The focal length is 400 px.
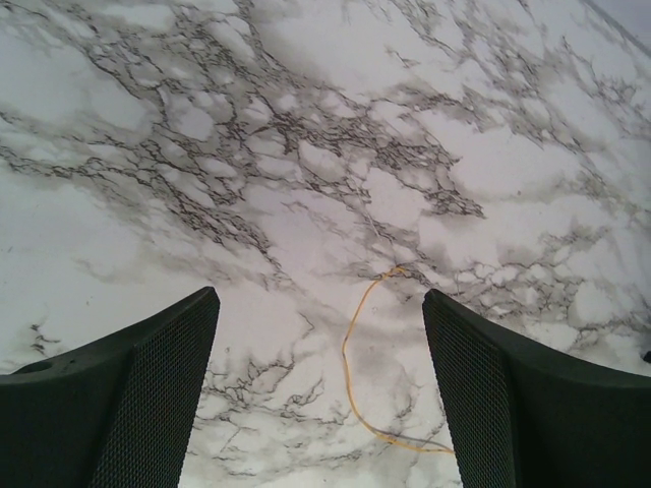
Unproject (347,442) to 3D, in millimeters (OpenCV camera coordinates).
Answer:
(15, 135, 271)

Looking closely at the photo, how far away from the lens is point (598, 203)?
0.438 m

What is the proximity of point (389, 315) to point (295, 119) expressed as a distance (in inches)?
6.25

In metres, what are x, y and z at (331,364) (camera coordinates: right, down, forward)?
(0.004, 0.082, 0.272)

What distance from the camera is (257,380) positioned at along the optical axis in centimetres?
24.9

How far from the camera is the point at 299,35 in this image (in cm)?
29.3

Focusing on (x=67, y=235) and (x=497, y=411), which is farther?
(x=67, y=235)

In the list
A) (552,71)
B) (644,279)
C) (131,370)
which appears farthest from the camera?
(644,279)

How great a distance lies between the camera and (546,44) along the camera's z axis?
0.431 metres

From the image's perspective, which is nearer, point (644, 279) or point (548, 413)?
point (548, 413)

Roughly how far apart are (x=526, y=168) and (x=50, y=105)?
0.390m

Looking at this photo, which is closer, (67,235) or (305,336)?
(67,235)

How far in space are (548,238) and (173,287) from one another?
0.351m

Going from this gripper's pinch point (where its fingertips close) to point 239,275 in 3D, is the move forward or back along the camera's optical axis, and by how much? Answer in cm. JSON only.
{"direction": "forward", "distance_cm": 10.3}

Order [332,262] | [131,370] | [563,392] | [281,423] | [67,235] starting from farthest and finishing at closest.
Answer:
[332,262] > [281,423] > [67,235] > [131,370] > [563,392]

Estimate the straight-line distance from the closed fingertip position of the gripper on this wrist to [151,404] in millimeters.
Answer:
69

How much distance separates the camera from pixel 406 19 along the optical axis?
1.124 feet

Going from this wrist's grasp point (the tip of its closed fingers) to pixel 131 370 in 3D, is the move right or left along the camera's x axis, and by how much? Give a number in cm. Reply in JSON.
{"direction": "left", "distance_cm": 3.5}

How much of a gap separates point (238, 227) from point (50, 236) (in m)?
0.102

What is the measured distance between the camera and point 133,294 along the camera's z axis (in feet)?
0.736

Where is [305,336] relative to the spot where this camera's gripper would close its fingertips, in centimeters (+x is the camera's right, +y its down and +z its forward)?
(-0.7, 4.3, 11.7)

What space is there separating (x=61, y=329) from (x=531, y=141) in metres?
0.423

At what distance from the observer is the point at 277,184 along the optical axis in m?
0.271

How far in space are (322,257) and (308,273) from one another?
0.016m

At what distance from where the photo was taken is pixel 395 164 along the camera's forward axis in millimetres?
318

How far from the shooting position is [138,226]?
0.753 ft

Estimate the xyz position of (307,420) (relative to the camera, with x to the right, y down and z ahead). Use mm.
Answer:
(-12, 115, 261)
